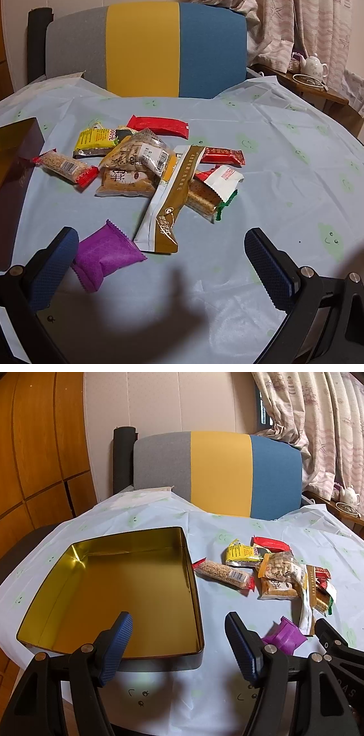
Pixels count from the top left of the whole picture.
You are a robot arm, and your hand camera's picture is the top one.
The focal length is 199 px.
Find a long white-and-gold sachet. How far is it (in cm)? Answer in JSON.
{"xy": [169, 202], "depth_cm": 20.6}
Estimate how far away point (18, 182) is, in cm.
22.1
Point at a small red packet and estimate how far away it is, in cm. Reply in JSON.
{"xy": [223, 155], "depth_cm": 29.6}
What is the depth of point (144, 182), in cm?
23.4
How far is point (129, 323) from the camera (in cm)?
13.3
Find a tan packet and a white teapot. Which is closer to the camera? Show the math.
Tan packet: at (124, 183), depth: about 23.2 cm
White teapot: at (313, 65), depth: about 76.2 cm
Comparison: 23.2 < 76.2
Closer: tan packet
